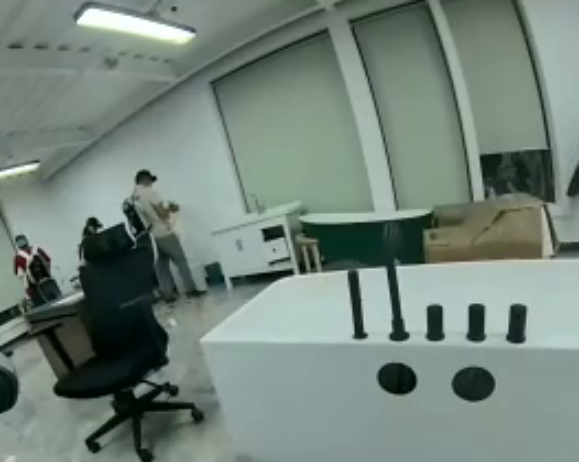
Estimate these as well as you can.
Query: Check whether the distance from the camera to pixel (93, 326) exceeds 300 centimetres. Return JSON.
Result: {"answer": false}
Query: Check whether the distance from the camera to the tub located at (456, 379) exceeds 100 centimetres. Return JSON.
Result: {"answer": false}
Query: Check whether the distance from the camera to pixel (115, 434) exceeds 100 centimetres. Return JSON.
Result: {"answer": true}
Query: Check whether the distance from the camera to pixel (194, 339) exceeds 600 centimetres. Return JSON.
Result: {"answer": false}
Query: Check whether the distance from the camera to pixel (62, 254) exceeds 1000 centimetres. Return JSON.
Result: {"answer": false}
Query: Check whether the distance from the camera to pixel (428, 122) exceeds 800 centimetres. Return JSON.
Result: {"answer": false}
